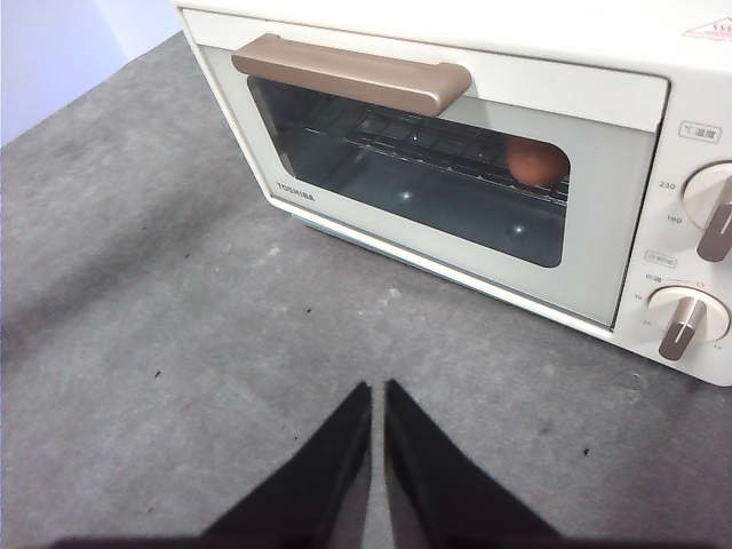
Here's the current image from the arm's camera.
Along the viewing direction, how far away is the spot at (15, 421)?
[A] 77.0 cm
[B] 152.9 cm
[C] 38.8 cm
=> C
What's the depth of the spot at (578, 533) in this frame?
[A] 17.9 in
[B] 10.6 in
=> B
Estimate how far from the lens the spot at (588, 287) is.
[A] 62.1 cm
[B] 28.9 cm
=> B
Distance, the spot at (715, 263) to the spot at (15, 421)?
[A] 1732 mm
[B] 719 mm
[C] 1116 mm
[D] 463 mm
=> D
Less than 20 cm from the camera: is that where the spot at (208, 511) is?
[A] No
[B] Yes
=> A
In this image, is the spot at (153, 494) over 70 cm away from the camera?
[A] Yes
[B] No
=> B
